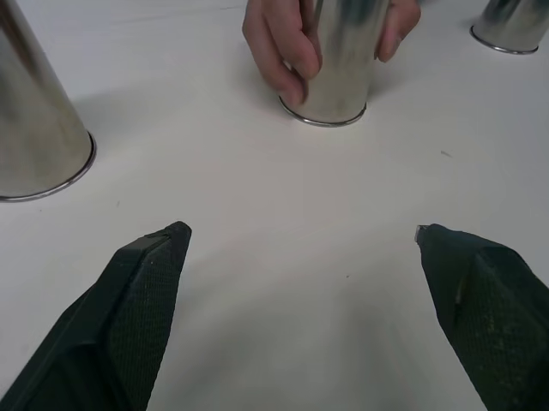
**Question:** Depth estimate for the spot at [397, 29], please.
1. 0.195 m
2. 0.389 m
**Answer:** 1. 0.195 m

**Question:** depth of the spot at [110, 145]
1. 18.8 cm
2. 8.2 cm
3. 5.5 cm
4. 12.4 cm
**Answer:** 1. 18.8 cm

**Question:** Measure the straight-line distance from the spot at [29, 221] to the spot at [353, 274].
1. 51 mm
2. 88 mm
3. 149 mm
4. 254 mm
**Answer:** 3. 149 mm

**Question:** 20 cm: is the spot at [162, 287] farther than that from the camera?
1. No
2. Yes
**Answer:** 1. No

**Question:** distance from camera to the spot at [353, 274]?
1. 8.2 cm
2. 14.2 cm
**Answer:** 2. 14.2 cm

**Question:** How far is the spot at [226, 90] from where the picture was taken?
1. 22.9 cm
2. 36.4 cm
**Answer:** 1. 22.9 cm

